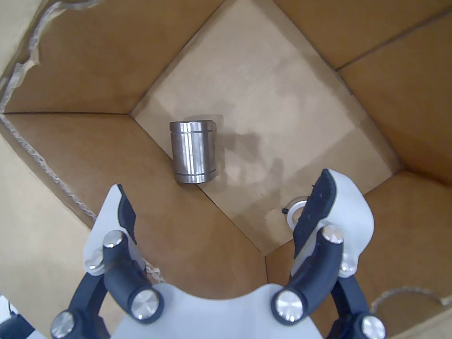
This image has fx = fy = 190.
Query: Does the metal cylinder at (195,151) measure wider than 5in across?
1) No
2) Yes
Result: 1) No
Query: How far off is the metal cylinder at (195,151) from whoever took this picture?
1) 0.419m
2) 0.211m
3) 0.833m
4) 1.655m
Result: 2) 0.211m
